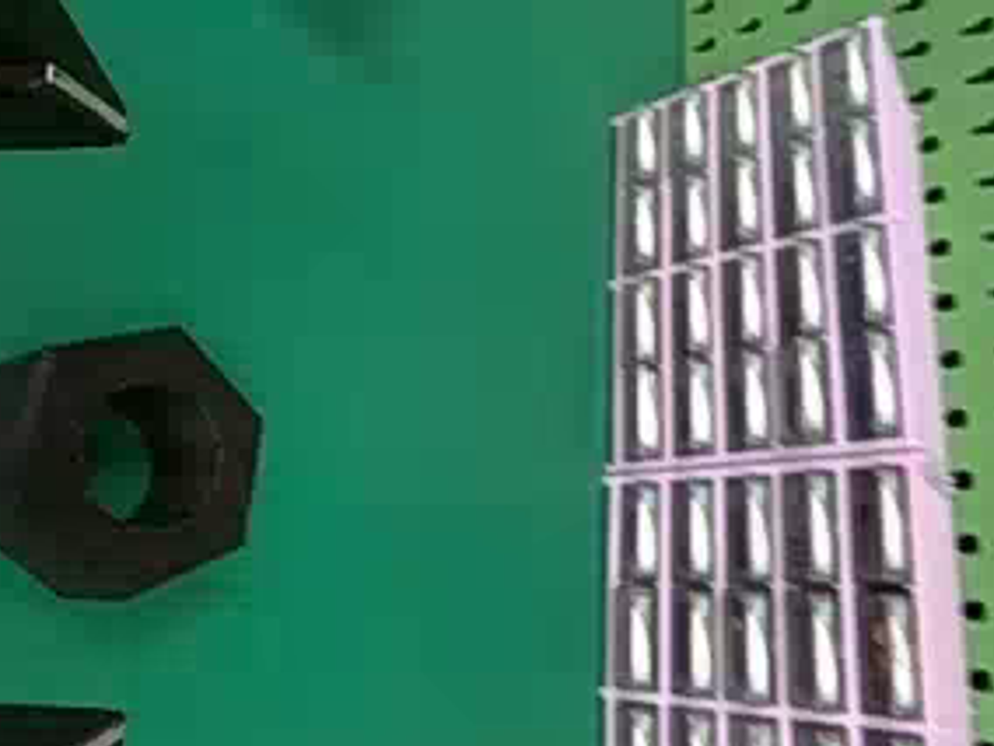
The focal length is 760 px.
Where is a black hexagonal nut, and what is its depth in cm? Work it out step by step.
Pixel: (141, 376)
Edges: (106, 337), (106, 597)
Span in the image = 597 − 337 = 260 px
Real span ≈ 8.5 cm
Depth = focal length × real span / span in the image = 760 × 8.5 / 260 = 24.8 cm
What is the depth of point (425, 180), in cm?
46.9
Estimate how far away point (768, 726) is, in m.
0.490
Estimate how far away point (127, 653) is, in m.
0.297
